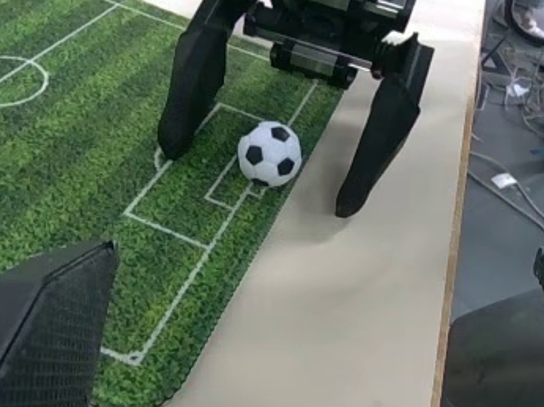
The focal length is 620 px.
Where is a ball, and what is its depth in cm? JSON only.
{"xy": [270, 153], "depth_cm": 21.2}
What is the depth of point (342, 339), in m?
0.18
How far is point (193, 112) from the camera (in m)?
0.22
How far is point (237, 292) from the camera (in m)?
0.18
